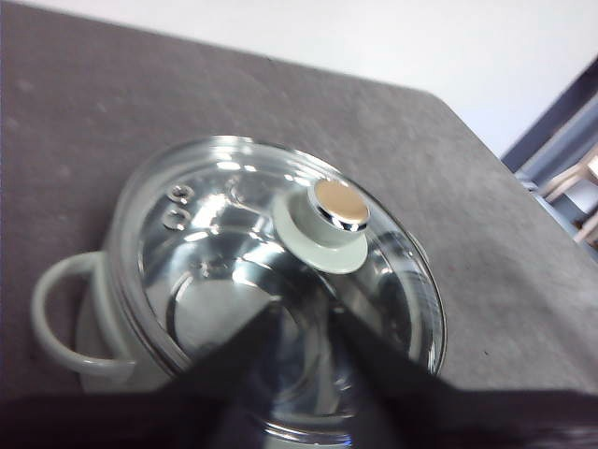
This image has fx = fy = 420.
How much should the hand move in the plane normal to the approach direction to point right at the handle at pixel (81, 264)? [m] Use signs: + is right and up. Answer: [-0.129, -0.036]
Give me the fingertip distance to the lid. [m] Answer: 0.231
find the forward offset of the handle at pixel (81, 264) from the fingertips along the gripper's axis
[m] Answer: 0.108
